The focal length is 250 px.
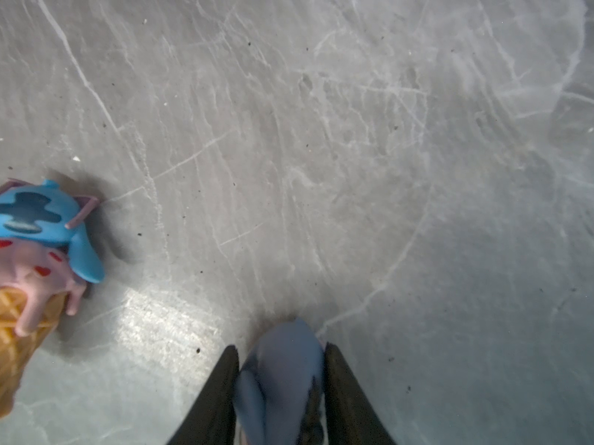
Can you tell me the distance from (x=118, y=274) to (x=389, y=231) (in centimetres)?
12.2

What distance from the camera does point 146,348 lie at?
0.344 feet

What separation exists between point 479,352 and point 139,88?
19.1 cm

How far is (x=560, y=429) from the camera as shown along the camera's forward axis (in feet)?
0.382

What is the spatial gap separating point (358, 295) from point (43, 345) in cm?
13.8

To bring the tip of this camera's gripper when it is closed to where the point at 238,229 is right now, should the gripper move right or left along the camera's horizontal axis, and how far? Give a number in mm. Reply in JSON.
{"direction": "left", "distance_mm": 19}

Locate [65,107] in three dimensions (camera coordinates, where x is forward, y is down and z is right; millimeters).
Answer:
(109, -50, -109)

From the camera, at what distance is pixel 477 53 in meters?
0.126

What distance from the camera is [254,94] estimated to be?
11.6cm

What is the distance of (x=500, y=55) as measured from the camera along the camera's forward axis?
127 mm

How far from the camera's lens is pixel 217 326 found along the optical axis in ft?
0.354

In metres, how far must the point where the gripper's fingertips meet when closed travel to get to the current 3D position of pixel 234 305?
0.028

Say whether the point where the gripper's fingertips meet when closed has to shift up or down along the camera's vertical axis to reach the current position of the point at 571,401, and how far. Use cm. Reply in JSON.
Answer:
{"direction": "down", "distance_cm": 2.4}

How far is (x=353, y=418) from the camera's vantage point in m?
0.064

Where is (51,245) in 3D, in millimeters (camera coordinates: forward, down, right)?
(88, 8, -93)

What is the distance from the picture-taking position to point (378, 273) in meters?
0.115

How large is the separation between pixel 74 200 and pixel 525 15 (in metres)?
0.225

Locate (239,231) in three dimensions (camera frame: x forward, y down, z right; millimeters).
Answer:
(111, 4, -26)

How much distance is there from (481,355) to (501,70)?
126mm

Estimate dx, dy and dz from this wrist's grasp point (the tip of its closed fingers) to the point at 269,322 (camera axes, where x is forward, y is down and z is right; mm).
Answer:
(14, -7, -5)

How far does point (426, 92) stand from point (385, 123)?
2.5 cm

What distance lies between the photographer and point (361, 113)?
119mm
